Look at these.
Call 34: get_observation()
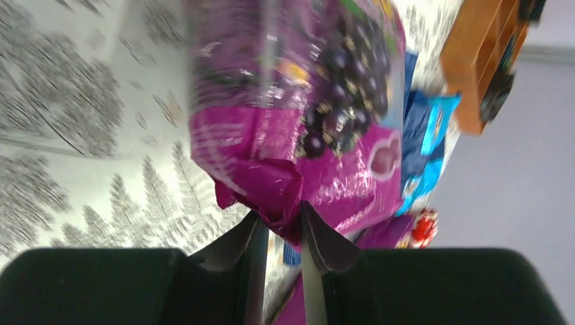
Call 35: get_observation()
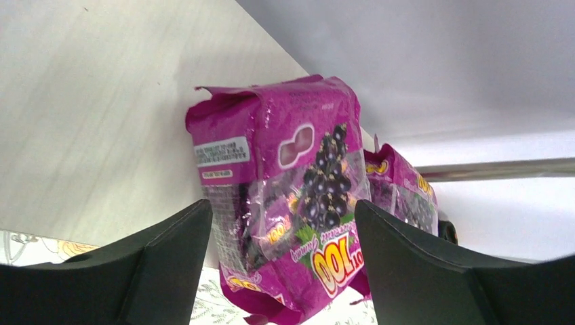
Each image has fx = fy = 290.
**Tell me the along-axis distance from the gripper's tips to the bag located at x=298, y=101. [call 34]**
1.9 cm.

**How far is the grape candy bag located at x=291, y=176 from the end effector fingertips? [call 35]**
3.8 cm.

